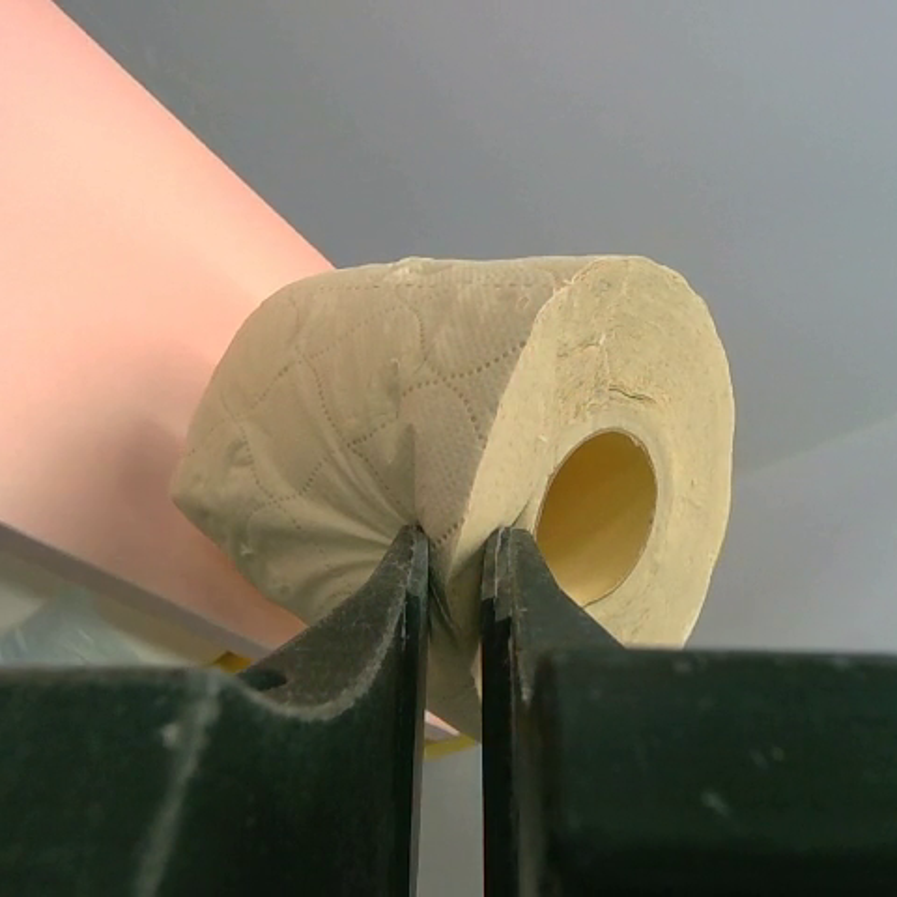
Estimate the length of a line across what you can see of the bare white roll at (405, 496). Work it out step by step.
Physical size ≈ 14.7 cm
Edges: (176, 501), (729, 490)
Apparent size = √((729 − 176)² + (501 − 490)²) = 553 px
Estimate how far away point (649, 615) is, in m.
0.19
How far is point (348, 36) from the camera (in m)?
0.48
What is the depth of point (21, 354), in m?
0.20
